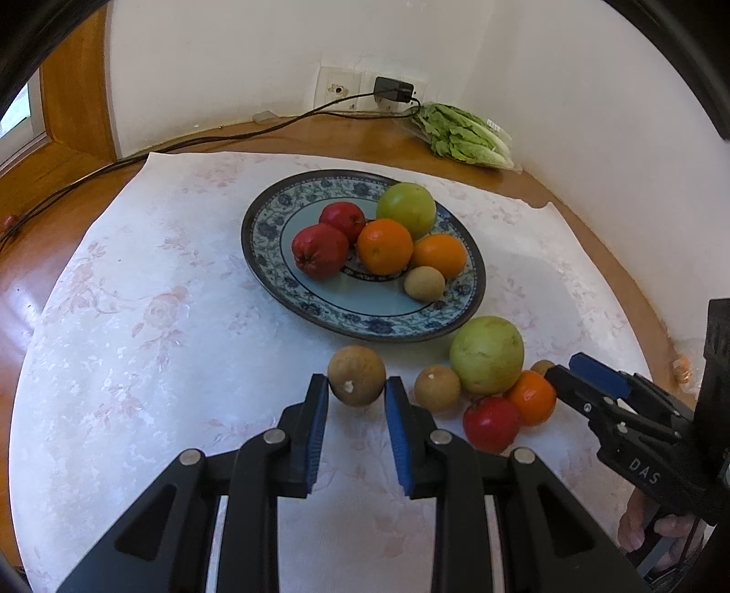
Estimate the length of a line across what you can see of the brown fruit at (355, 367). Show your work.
Actual span ≈ 2.8 cm
Opposite edges: (349, 346), (366, 406)
Apparent span = sqrt((366 - 349)^2 + (406 - 346)^2) = 62 px
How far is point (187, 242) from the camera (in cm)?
17.4
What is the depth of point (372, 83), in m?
0.393
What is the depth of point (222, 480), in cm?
6.4
